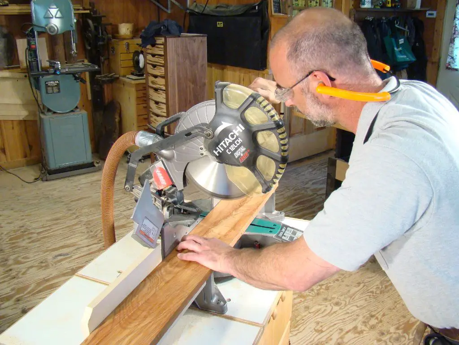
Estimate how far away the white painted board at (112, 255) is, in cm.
156.5
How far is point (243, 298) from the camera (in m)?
1.403
